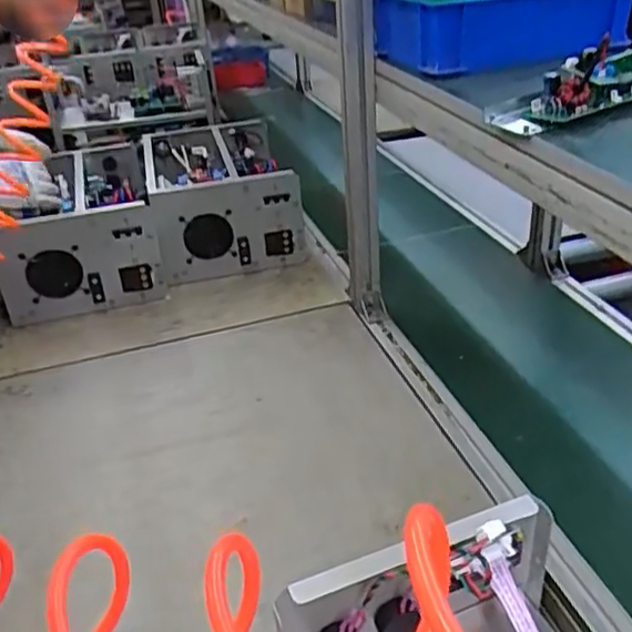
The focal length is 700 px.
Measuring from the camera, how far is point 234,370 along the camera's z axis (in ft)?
3.42

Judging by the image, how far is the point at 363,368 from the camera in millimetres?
1035

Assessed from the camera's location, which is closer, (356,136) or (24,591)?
(24,591)

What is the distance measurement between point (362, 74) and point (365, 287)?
1.164 ft

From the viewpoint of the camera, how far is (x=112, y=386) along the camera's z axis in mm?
1043

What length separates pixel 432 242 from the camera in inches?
54.13

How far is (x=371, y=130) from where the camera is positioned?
3.310 feet

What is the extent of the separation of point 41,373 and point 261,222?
451 mm

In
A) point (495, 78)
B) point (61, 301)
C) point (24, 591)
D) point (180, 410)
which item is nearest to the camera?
point (24, 591)

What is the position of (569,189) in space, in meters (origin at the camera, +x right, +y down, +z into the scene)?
(0.218, -0.109, 0.596)

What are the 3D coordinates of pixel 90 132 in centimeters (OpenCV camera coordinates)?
(-51.7, -42.0, 162.4)

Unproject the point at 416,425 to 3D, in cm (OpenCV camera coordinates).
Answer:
(13.2, 14.4, 91.6)

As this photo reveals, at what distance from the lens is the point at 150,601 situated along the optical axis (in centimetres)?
82.6

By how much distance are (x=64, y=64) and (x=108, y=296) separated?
1.08 m

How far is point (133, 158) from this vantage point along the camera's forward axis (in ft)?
4.91

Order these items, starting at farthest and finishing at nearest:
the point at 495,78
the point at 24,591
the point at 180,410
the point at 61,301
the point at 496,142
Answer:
1. the point at 61,301
2. the point at 180,410
3. the point at 495,78
4. the point at 24,591
5. the point at 496,142

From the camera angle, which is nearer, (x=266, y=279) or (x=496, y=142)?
(x=496, y=142)

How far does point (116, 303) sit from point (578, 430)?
775 millimetres

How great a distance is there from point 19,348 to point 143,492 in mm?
411

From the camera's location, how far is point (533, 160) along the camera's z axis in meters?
0.64

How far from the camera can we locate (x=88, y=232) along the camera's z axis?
1.15 meters

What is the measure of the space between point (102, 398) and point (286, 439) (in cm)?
28.9
